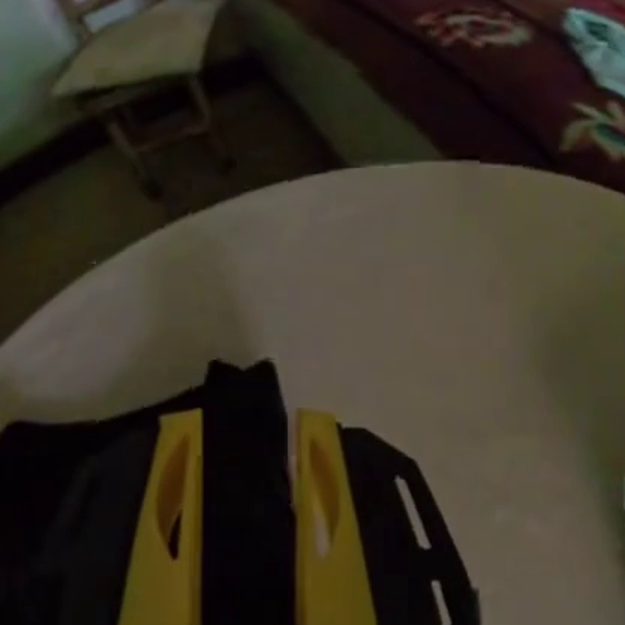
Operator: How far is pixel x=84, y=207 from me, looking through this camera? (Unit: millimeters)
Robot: 1844 millimeters
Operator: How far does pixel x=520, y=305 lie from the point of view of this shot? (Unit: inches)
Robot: 12.7 inches
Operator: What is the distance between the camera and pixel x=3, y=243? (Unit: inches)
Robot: 72.7 inches
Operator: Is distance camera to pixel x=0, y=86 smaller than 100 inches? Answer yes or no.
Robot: yes
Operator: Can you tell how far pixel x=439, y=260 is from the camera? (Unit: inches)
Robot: 13.7 inches
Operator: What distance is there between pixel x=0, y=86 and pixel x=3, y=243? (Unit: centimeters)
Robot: 81.3 centimeters
